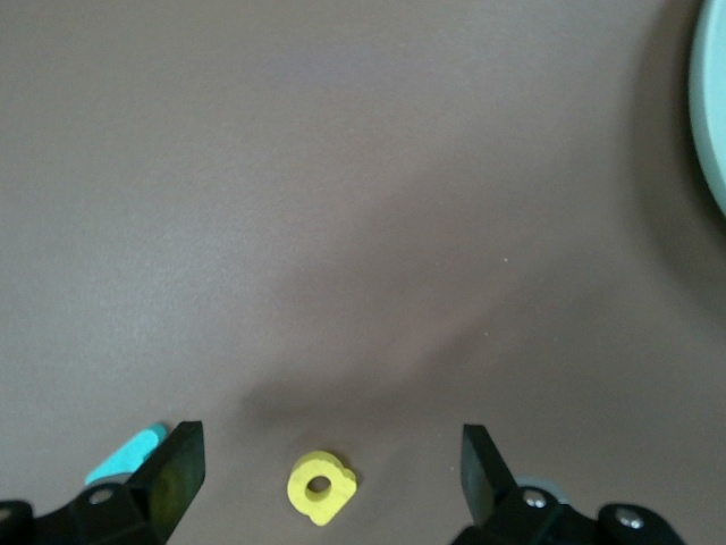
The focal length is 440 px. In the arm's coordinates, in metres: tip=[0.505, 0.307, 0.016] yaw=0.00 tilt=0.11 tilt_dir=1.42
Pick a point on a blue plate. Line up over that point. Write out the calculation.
Blue plate: at (707, 84)
Spot straight below the gripper: (339, 412)
Offset right in the image ≈ 0.145 m
Offset up in the image ≈ 0.131 m
Image right, in the arm's axes = (cos(yaw), sin(yaw)) = (cos(0.00), sin(0.00)) = (1.000, 0.000)
Image up, in the arm's axes = (-sin(yaw), cos(yaw)) = (0.000, 1.000)
Move = offset right · image right + offset up · image up = 0.145 · (1.000, 0.000) + 0.131 · (0.000, 1.000) = (0.145, 0.131) m
New position = tip + move = (0.505, 0.307) + (0.145, 0.131) = (0.650, 0.438) m
Distance to move = √(0.145² + 0.131²) = 0.195 m
Lined up to begin with (within 0.02 m)? 0.195 ≥ 0.02, so no
